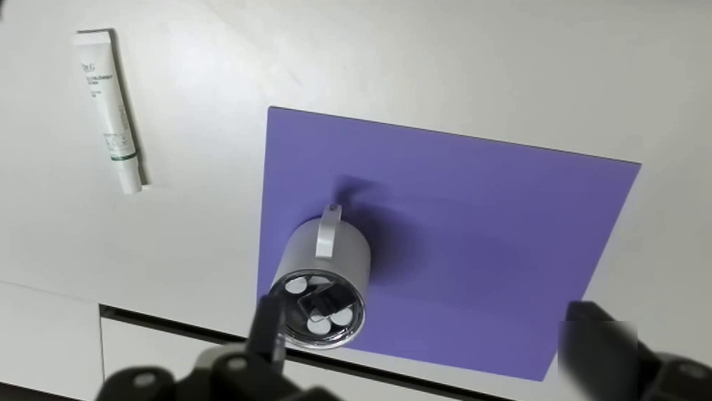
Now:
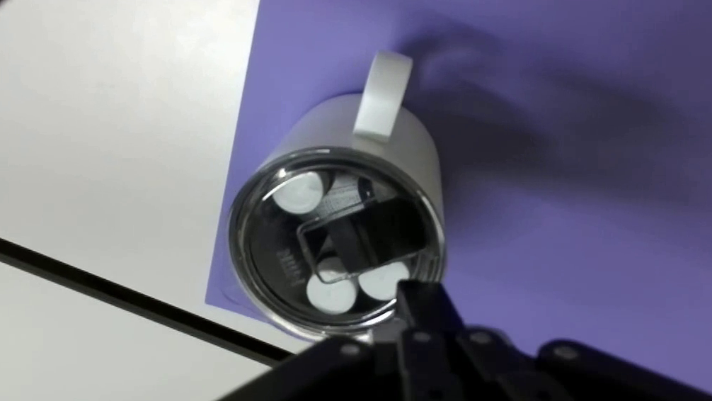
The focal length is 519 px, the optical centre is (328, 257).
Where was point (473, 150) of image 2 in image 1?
[386, 235]
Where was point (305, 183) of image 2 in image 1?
[298, 281]
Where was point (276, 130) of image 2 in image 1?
[281, 237]
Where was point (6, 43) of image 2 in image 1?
[131, 211]
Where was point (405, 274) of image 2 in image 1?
[351, 313]
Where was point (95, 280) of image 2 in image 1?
[187, 327]
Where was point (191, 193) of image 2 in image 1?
[239, 273]
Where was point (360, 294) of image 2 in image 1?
[332, 324]
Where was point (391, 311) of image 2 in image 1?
[347, 330]
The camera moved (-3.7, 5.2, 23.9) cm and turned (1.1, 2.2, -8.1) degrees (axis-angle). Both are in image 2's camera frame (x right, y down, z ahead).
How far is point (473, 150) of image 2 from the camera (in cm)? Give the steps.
Same point in image 1: (386, 235)
Lens distortion: small
Without the rotation = (386, 235) rotated by (-1.1, -2.2, 8.1) degrees = (368, 252)
Disparity in x = 368 - 473 = -105 px
Pixels from centre = 368 - 328 = 40 px
Depth = (focal length × move right - pixels from centre × move ahead) / disparity = (519 × (-3.7) - 40 × 23.9) / (-105) = (-1920.3 - 956) / (-105) = -2876.3 / (-105) = 27.4 cm
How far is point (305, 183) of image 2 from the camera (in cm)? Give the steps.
Same point in image 1: (298, 281)
Lens distortion: small
Without the rotation = (298, 281) rotated by (-1.1, -2.2, 8.1) degrees = (274, 285)
Disparity in y = 285 - 183 = 102 px
Pixels from centre = 285 - 257 = 28 px
Depth = (focal length × move down - pixels from centre × move ahead) / disparity = (519 × 5.2 - 28 × 23.9) / 102 = (2698.8 - 669.2) / 102 = 2029.6 / 102 = 19.9 cm
